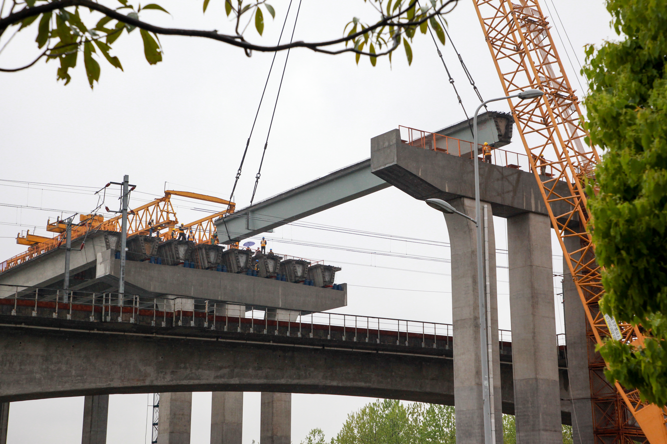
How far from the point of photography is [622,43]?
11.2 m

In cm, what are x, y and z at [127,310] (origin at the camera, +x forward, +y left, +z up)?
(3866, 1059, -455)

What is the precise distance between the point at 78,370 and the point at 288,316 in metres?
18.0

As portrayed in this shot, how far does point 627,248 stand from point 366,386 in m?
34.3

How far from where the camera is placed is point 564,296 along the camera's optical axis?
46.3 m

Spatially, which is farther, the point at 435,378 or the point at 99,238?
the point at 99,238

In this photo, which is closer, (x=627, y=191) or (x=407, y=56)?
(x=407, y=56)

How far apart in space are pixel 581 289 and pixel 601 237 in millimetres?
32117

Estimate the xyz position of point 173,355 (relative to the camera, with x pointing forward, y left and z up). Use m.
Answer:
(38.16, 8.10, -6.77)

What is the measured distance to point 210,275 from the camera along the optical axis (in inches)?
2490

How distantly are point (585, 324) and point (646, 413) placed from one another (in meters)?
8.48

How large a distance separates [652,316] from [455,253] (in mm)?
26604

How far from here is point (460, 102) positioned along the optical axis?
45375 mm

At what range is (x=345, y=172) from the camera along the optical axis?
4691 cm

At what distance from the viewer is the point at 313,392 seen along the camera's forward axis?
43.5m

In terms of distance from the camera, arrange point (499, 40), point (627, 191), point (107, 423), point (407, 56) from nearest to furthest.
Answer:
point (407, 56), point (627, 191), point (499, 40), point (107, 423)

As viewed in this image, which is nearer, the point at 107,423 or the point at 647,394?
the point at 647,394

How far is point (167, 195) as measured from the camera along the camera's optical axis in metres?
76.1

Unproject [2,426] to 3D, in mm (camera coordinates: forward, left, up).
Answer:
(55281, 24331, -15031)

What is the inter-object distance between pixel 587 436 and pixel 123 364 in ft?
86.2

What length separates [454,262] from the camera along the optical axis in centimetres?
3678

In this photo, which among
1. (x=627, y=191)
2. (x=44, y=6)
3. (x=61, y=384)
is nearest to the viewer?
(x=44, y=6)

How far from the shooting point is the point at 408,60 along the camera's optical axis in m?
5.88
